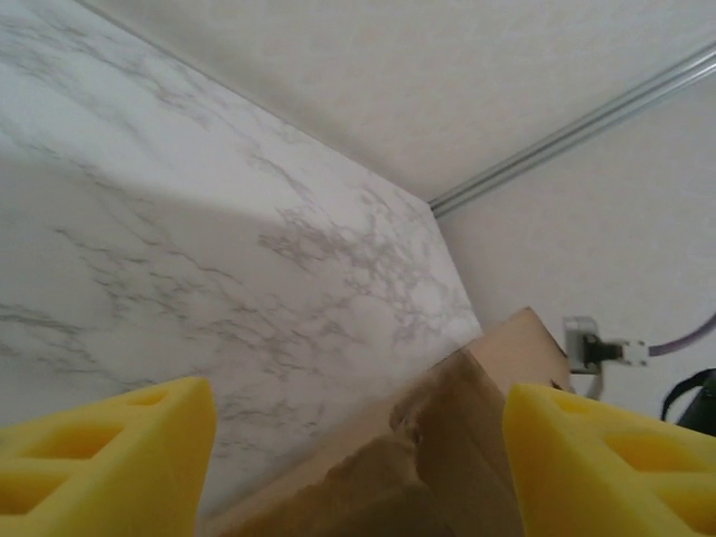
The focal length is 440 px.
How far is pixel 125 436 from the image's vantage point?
67 mm

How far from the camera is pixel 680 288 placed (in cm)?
71.0

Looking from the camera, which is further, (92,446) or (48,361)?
(48,361)

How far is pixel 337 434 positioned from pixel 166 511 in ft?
0.893

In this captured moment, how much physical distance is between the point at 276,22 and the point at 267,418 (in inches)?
13.54

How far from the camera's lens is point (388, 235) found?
0.610m

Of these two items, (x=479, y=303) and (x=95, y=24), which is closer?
(x=95, y=24)

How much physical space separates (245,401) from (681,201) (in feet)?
2.562

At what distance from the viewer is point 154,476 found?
0.070 meters

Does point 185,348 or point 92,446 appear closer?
point 92,446

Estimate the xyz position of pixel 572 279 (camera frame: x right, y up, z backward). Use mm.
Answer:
(393, -23, -794)

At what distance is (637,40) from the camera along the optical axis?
0.606 metres

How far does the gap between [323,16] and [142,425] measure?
427mm

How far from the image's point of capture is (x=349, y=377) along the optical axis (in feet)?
1.244

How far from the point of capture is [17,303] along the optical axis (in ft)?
0.621

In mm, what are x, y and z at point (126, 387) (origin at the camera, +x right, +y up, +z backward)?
(-113, -59, -213)

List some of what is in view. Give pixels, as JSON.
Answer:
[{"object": "paper box", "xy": [481, 425]}]

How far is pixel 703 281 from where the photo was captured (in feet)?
2.282
